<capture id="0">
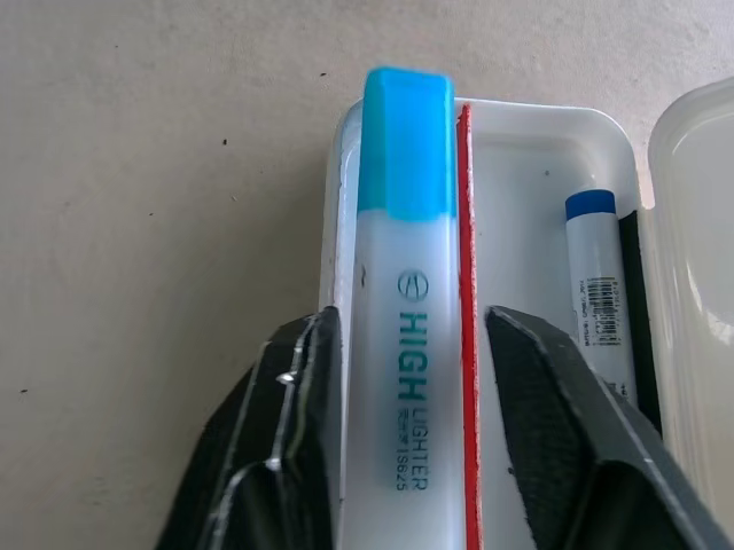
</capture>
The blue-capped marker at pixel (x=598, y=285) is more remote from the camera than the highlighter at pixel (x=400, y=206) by 2.3 cm.
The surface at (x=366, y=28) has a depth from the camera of 15.2 cm.
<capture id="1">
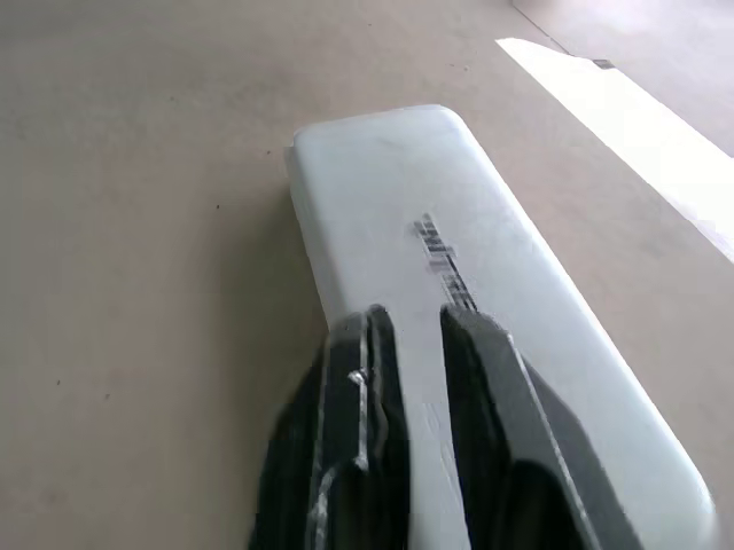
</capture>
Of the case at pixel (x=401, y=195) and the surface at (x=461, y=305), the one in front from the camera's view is the surface at (x=461, y=305).
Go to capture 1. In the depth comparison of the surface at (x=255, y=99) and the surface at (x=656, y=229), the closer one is the surface at (x=656, y=229).
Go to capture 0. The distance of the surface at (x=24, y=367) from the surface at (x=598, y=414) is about 14.1 cm.
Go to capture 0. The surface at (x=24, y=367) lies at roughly 12.4 cm from the camera.
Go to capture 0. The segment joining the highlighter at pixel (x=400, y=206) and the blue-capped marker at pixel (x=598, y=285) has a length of 6.4 cm.
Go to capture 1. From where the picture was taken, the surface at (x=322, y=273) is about 15.4 cm away.
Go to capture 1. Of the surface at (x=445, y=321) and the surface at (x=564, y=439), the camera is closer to the surface at (x=564, y=439).
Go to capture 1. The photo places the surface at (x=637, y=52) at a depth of 29.4 cm.
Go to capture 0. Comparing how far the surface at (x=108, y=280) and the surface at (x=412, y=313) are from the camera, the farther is the surface at (x=108, y=280).
